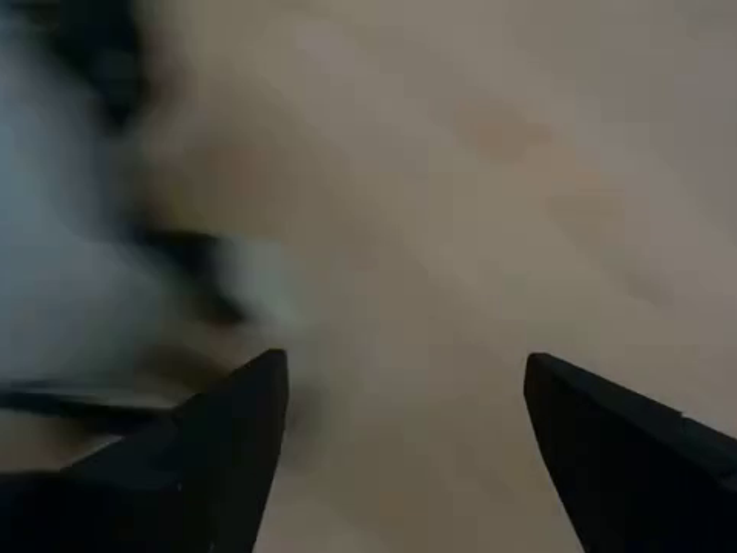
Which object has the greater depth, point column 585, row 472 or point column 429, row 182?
point column 429, row 182

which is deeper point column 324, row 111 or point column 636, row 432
point column 324, row 111

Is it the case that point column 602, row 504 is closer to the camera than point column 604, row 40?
yes

